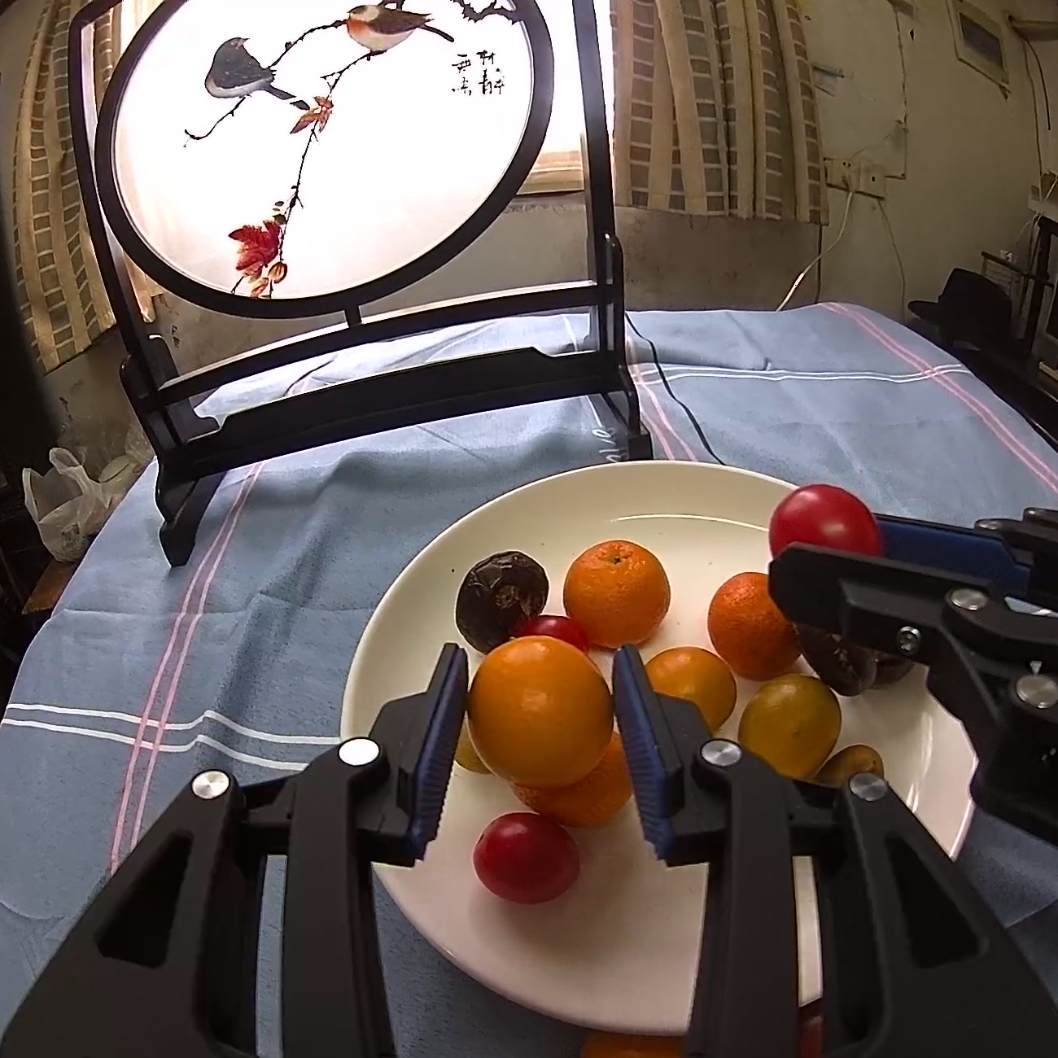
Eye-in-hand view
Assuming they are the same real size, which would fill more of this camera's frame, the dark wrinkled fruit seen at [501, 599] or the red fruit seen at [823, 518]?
the red fruit
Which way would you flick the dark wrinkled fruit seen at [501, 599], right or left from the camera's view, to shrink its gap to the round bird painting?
left
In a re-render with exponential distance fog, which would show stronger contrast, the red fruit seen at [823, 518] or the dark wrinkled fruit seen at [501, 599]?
the red fruit
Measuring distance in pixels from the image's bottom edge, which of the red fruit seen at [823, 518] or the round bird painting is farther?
the round bird painting
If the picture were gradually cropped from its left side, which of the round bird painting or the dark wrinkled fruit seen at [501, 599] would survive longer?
the dark wrinkled fruit
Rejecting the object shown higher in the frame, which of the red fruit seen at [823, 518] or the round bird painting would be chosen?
the red fruit
